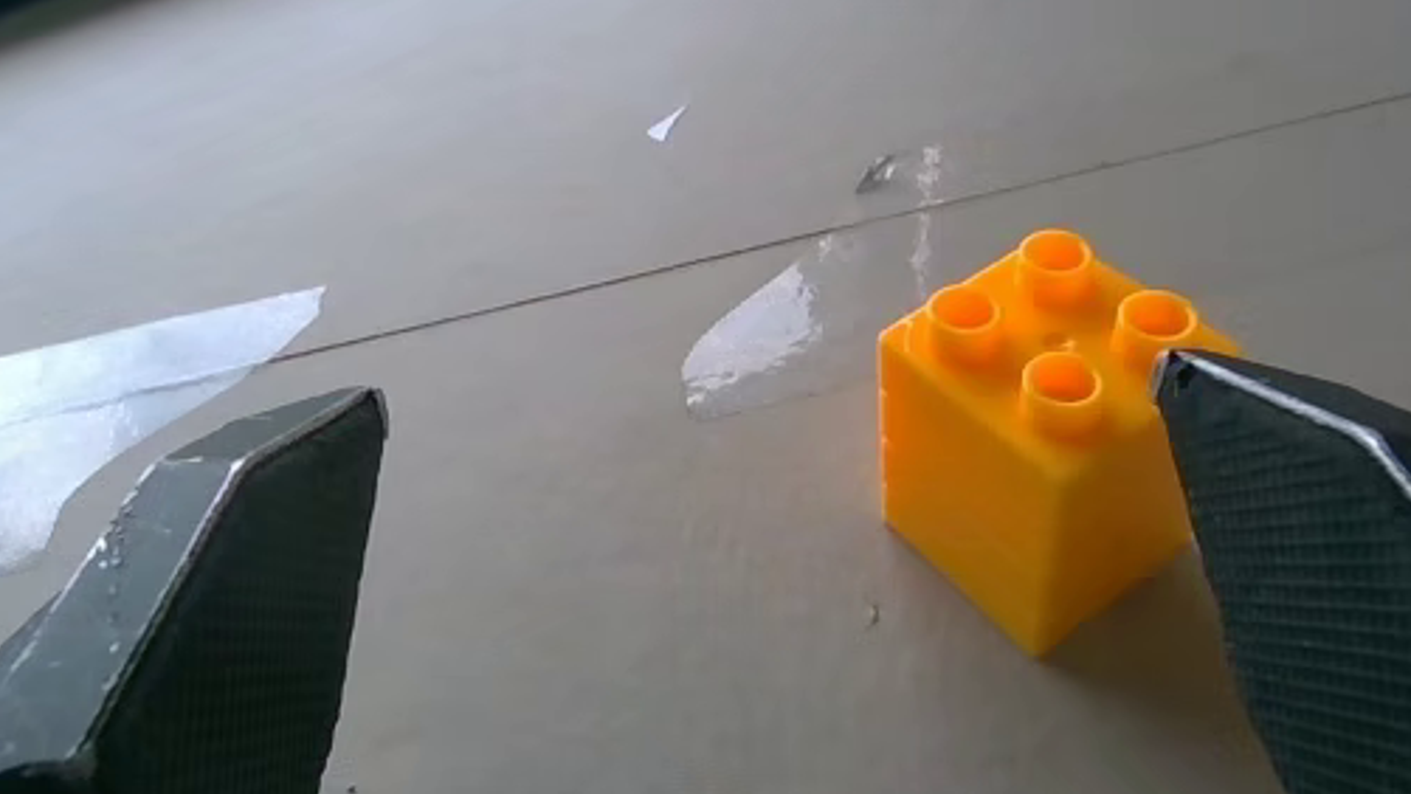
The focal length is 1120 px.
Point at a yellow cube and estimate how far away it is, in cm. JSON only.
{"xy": [1026, 465], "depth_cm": 12.2}
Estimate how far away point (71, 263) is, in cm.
25.3
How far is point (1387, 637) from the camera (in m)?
0.070
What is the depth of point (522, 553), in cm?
17.1
